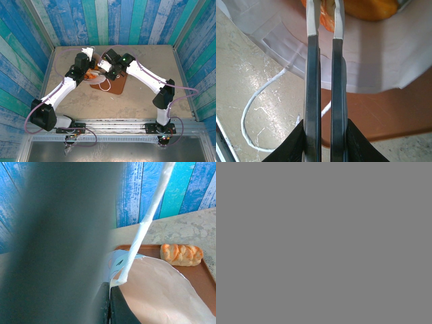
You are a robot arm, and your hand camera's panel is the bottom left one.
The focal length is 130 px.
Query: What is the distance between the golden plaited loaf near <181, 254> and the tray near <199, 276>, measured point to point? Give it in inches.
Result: 3 inches.
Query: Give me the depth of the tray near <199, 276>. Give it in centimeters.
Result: 36 centimeters.
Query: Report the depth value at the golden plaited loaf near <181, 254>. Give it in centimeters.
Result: 37 centimeters.
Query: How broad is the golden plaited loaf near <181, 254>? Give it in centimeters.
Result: 6 centimeters.
